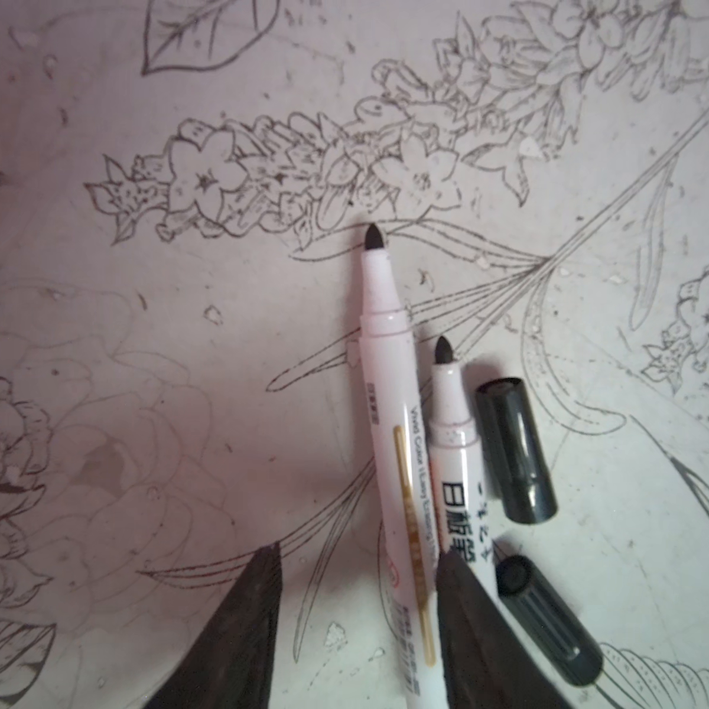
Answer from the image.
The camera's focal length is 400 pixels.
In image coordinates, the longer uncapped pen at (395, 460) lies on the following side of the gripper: right.
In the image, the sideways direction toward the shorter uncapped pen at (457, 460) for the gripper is right.
